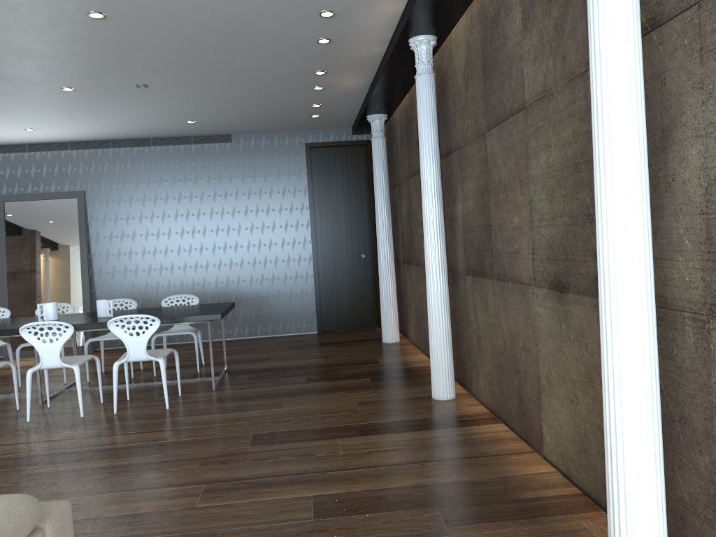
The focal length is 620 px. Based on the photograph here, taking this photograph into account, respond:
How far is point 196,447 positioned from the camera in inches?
165

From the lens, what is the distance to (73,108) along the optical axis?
688 centimetres

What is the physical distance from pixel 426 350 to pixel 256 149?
411 cm

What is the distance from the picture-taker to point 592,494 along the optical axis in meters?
2.97

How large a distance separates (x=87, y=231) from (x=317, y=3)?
592 centimetres

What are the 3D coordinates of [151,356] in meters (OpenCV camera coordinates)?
(-1.80, 0.76, 5.40)

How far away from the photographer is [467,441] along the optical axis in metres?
3.96

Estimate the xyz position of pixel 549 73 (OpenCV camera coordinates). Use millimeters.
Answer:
(967, -981, 3124)

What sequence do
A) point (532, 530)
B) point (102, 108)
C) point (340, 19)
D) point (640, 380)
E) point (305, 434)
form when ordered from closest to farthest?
point (640, 380)
point (532, 530)
point (305, 434)
point (340, 19)
point (102, 108)

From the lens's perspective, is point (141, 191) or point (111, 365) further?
point (141, 191)

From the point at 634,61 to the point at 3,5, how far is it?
155 inches

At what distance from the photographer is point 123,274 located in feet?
29.3

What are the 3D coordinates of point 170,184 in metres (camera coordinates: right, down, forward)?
(-2.70, -1.22, 8.95)

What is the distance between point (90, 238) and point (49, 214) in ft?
2.10

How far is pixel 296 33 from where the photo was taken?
4937 millimetres

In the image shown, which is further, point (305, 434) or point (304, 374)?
point (304, 374)

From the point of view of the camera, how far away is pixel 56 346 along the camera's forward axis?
16.9 ft

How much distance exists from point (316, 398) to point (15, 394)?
3.19 meters

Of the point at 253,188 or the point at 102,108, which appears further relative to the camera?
the point at 253,188

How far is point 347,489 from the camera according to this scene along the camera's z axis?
3.31 m

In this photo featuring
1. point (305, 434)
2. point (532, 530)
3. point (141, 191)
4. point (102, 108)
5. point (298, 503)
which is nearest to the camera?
point (532, 530)

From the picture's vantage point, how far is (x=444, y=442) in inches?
156

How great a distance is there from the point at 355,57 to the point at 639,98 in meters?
4.03
